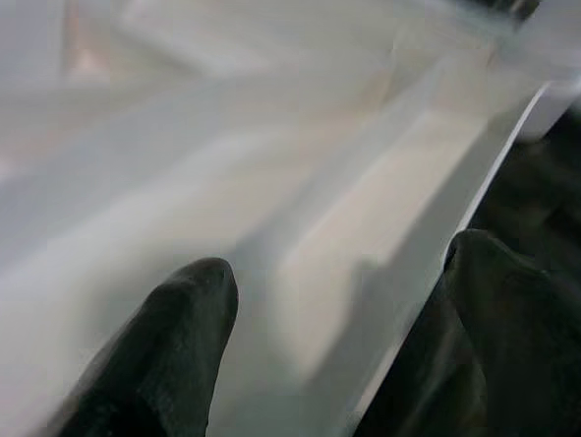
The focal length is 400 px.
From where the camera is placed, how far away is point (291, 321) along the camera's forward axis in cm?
12.5

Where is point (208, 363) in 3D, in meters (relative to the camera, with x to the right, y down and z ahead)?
(-0.016, 0.029, 0.081)

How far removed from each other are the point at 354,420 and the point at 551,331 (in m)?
0.060

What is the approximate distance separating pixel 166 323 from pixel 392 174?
0.464 ft

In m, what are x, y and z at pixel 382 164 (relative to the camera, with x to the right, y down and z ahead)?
(0.044, -0.025, 0.188)

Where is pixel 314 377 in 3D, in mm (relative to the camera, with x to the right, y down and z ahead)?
(7, 45, 112)

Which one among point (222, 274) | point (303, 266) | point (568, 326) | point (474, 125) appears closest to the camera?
point (568, 326)

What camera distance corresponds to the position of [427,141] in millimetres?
204

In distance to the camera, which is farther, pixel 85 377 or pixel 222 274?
pixel 222 274

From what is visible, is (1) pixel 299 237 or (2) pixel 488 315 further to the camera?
(1) pixel 299 237

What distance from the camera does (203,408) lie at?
3.01 inches

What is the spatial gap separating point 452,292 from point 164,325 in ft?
0.223

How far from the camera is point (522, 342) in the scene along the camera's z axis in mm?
67

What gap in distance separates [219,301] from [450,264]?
2.25 inches

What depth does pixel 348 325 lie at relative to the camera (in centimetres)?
12.6

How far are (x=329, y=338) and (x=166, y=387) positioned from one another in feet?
0.230

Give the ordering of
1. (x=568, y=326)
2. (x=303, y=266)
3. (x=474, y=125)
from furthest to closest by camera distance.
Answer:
(x=474, y=125)
(x=303, y=266)
(x=568, y=326)

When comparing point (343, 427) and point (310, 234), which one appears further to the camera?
point (310, 234)

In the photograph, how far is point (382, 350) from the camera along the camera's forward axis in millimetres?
118

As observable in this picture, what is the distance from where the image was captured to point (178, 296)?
0.074 meters

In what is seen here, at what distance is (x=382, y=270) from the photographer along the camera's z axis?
0.144 meters

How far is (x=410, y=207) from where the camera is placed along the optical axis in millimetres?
170

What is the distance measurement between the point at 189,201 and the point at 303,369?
0.255 feet
